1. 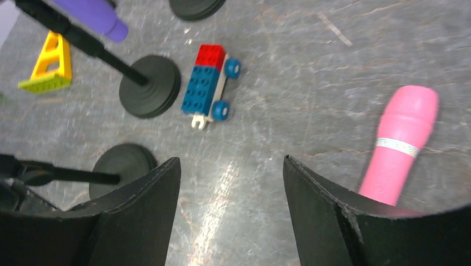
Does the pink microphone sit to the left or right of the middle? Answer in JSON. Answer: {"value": "right"}
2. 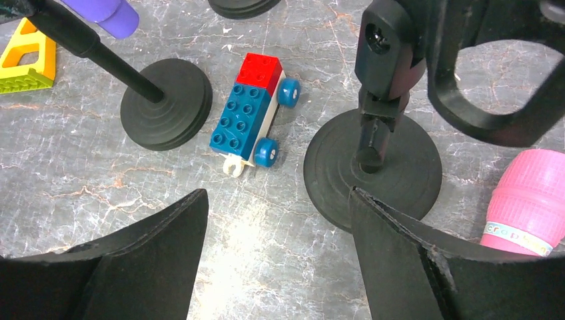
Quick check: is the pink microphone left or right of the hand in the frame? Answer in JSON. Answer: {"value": "right"}
